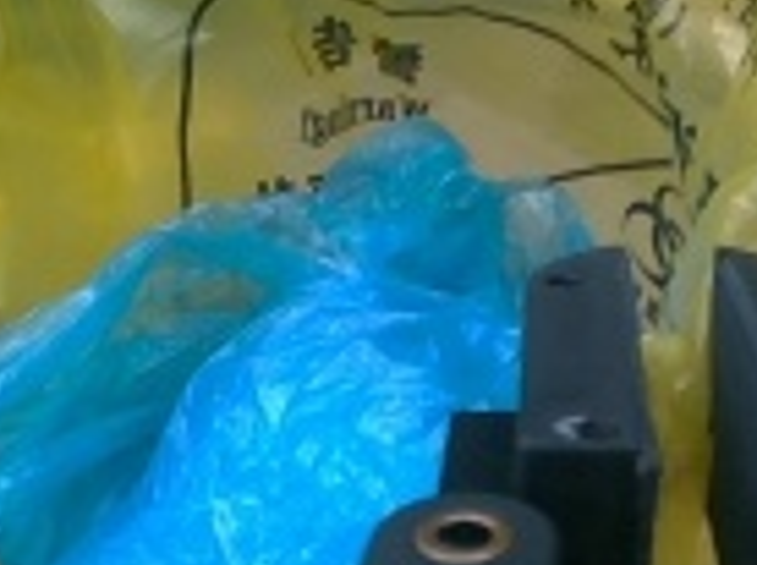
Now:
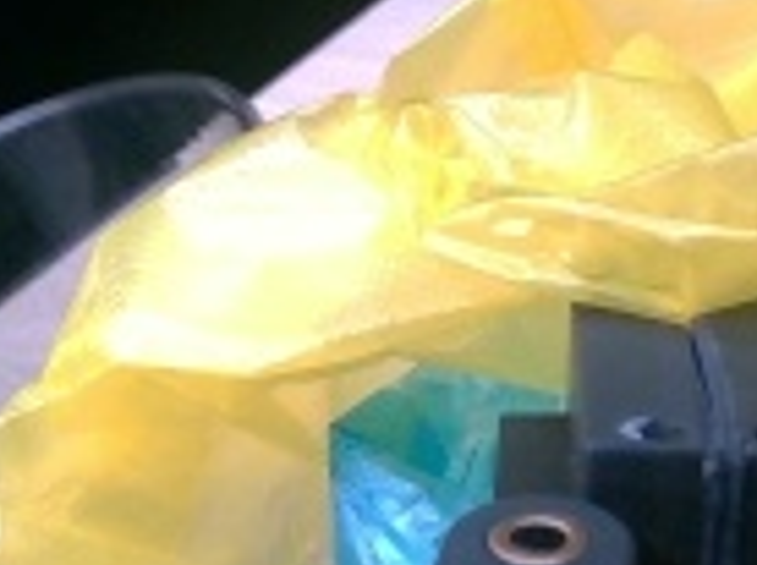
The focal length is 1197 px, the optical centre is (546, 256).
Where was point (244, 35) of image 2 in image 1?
hidden
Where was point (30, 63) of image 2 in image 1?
out of view
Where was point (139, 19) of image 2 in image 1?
out of view
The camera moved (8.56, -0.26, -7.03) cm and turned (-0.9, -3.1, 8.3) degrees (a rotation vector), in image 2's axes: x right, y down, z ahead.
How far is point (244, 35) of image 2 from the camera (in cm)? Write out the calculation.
Match in image 1: hidden, so can't triangulate
Depth ≈ 123.2 cm
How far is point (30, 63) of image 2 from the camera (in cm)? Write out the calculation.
Match in image 1: out of view, so can't triangulate
Depth ≈ 112.9 cm
